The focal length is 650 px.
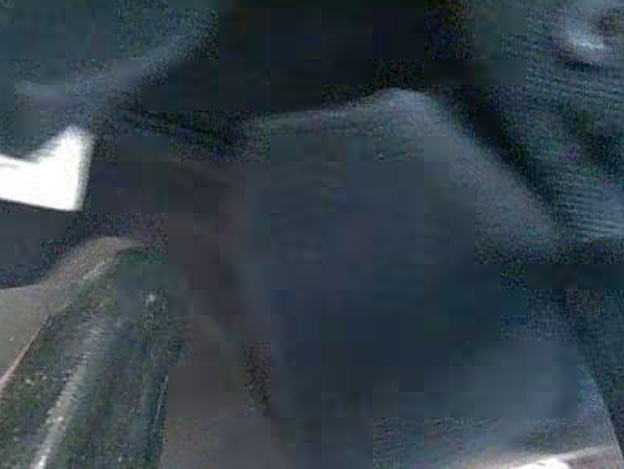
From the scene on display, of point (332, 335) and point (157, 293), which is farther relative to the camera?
point (332, 335)

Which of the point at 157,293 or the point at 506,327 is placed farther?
the point at 506,327

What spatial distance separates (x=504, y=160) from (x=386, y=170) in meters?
0.019

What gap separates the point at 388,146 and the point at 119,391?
0.053m

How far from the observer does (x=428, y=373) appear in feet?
0.367

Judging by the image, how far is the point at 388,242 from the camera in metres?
0.104

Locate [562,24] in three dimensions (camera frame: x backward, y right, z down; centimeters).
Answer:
(-8.9, 3.3, -2.7)

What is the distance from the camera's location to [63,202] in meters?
0.116

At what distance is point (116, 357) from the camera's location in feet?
0.222

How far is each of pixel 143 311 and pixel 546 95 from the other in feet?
0.208

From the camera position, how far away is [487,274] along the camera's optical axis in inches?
4.21

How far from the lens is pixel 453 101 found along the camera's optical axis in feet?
0.319

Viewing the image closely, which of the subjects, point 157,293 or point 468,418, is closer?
point 157,293

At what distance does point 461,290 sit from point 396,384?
2.1cm

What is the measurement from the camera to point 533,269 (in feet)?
0.352

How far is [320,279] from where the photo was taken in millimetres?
107

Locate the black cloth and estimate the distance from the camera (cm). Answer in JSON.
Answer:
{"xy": [400, 176], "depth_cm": 9.9}

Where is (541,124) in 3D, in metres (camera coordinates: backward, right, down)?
(-0.097, 0.033, -0.016)
